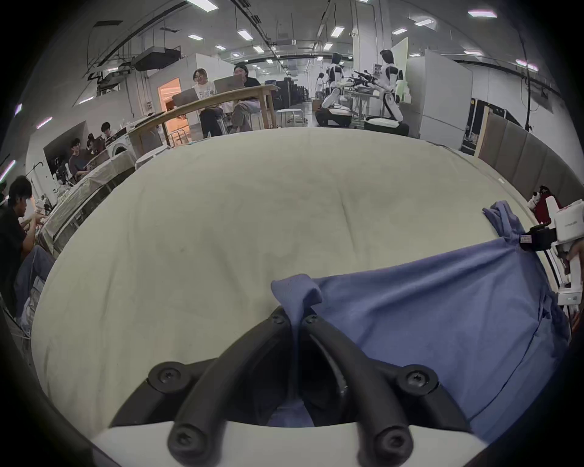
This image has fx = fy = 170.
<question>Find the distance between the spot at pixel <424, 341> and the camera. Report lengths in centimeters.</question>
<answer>9.8 cm</answer>
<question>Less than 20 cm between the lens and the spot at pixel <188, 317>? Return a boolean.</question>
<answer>true</answer>
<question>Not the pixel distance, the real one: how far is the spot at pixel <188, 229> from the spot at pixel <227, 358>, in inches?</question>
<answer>8.3 in</answer>
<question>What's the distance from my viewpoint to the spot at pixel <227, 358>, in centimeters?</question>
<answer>6.5 cm</answer>
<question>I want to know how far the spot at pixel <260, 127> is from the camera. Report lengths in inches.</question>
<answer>78.8 in</answer>
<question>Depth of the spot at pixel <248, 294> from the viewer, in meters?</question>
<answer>0.152 m</answer>
